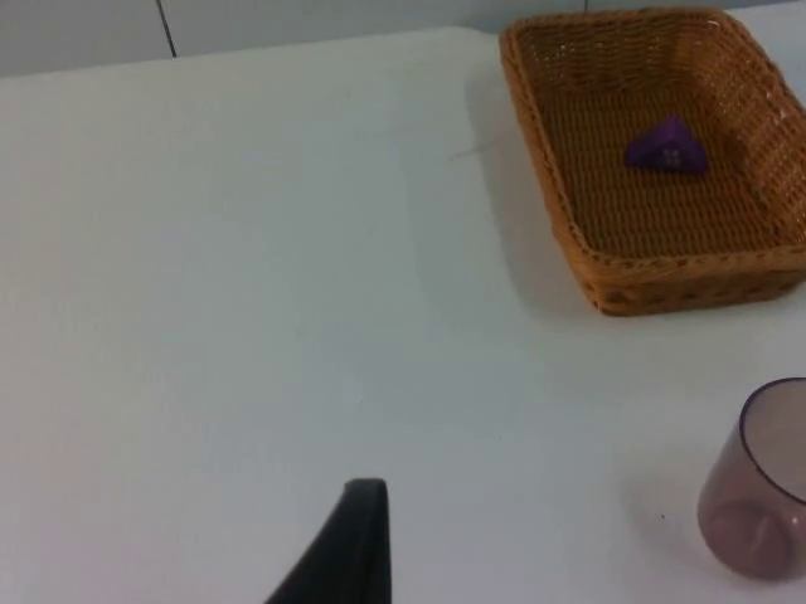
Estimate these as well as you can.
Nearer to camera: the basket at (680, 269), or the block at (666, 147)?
the basket
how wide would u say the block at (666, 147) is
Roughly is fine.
55 mm
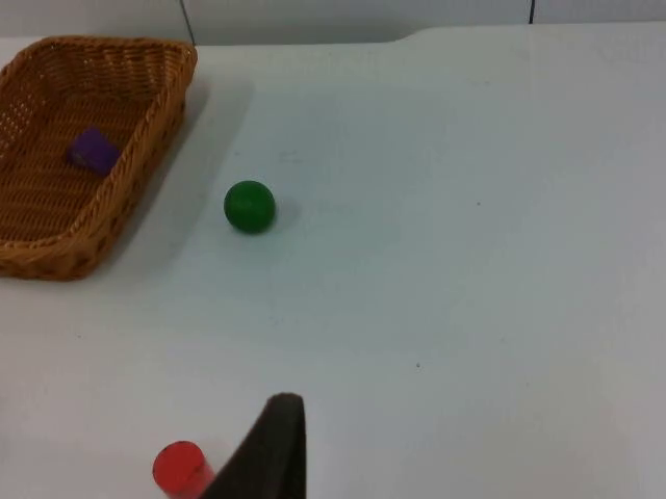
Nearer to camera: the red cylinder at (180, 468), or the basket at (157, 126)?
the red cylinder
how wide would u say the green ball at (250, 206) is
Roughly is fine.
43 mm
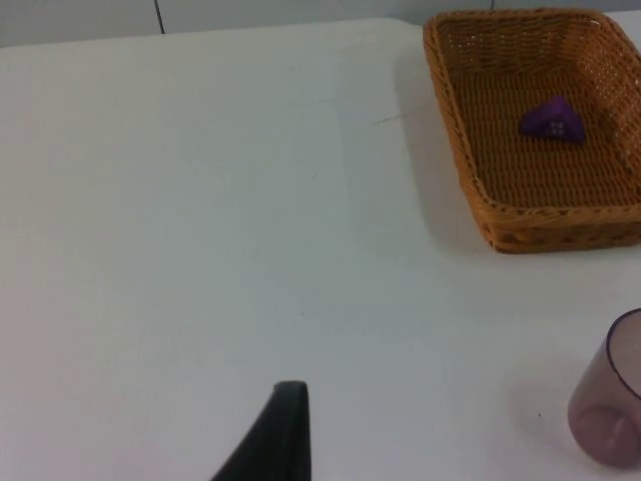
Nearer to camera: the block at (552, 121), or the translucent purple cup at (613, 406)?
the translucent purple cup
